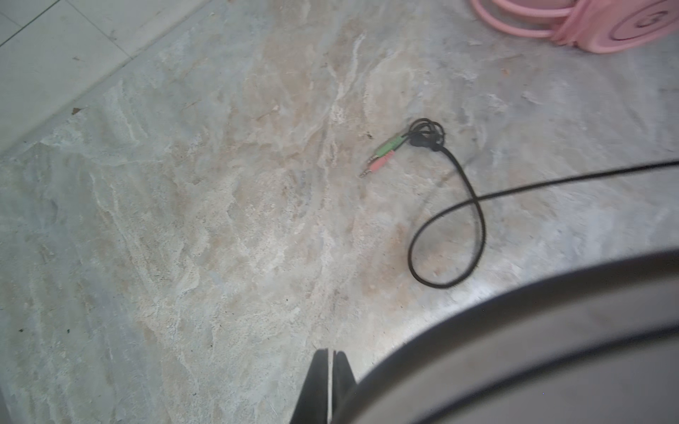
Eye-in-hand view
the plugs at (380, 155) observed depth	28.9 cm
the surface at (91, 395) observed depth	31.0 cm
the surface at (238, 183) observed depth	31.2 cm
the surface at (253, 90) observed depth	32.1 cm
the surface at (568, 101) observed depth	27.8 cm
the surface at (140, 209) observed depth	32.4 cm
